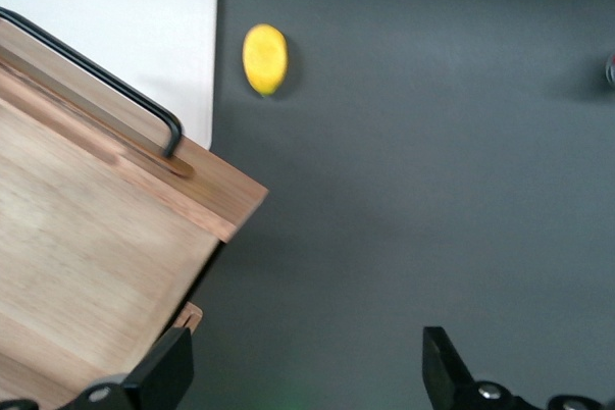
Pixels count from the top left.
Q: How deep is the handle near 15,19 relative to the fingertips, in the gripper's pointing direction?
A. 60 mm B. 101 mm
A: B
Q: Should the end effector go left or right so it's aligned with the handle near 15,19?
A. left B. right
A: A
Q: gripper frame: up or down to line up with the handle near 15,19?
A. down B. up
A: B
